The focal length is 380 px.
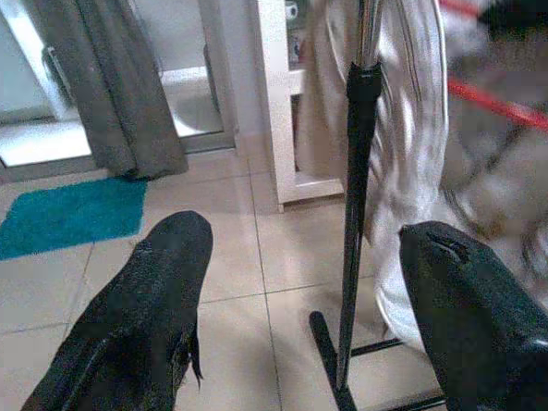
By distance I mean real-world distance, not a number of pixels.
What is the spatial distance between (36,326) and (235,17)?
3.420ft

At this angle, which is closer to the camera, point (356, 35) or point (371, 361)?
point (356, 35)

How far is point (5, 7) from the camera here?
45.85 inches

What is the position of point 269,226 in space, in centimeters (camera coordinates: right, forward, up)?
(-1.3, 121.1, -6.6)

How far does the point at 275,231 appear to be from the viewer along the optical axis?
1.19m

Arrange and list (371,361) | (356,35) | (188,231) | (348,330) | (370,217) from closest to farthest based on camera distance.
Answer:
(188,231) < (356,35) < (370,217) < (348,330) < (371,361)

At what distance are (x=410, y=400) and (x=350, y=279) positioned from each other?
439 millimetres

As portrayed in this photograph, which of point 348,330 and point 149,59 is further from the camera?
point 149,59

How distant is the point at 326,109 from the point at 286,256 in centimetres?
73.1

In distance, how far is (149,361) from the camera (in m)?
0.06

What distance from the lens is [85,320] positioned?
6.2 centimetres

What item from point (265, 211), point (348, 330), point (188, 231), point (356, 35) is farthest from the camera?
point (265, 211)

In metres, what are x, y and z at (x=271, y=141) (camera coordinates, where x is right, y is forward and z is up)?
(-0.007, 1.090, 0.186)

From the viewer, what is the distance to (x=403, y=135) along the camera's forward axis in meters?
0.34

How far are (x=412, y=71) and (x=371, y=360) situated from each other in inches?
29.90

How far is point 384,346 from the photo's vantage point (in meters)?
0.90

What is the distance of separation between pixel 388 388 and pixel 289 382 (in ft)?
0.73

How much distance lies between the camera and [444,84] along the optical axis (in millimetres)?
302

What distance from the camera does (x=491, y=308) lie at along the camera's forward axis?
64 millimetres

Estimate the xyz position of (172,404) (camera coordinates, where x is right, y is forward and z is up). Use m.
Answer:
(-0.020, 0.074, -0.039)

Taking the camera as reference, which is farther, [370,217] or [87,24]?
[87,24]

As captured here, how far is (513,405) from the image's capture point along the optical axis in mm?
61

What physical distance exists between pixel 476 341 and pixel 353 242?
454mm
